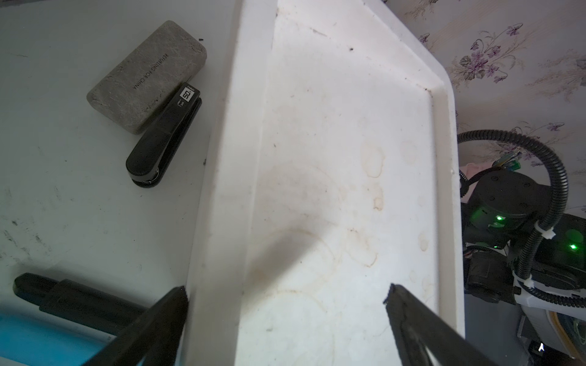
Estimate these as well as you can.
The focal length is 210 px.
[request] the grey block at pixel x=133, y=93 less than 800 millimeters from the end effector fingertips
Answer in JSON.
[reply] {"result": true}
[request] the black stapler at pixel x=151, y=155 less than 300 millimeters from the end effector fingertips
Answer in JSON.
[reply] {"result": true}
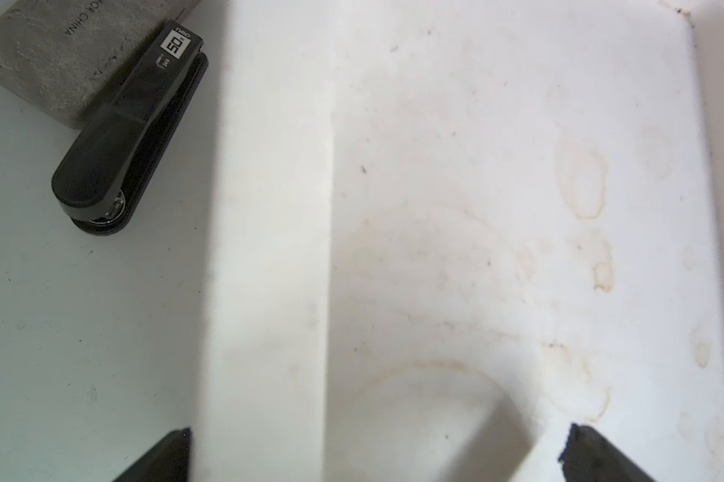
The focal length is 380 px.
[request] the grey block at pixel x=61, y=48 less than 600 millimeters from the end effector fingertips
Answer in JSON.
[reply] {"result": true}
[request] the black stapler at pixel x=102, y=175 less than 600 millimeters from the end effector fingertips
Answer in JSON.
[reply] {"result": true}
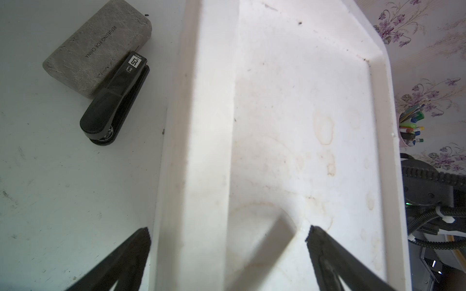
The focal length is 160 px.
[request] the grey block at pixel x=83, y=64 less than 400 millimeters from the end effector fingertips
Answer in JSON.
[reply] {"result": true}
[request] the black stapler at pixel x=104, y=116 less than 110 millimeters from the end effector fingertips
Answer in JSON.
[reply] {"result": false}
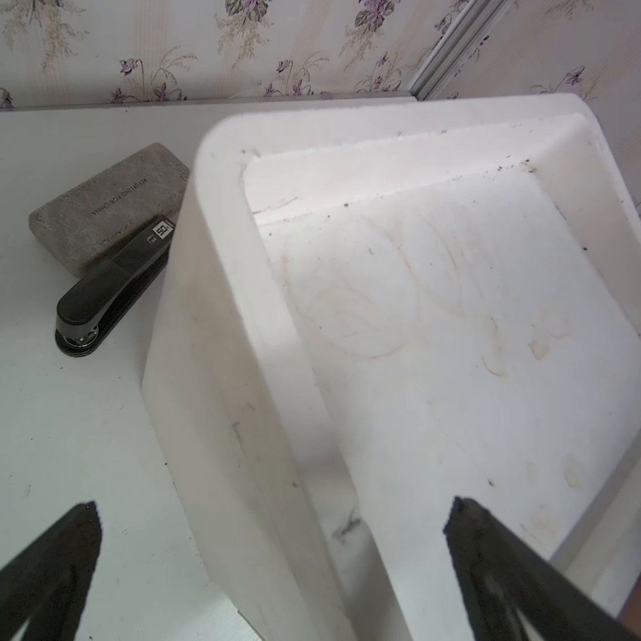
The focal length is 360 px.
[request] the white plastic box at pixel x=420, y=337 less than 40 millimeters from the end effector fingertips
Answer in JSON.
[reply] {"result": false}
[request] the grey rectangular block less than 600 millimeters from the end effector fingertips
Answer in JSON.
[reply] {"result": true}
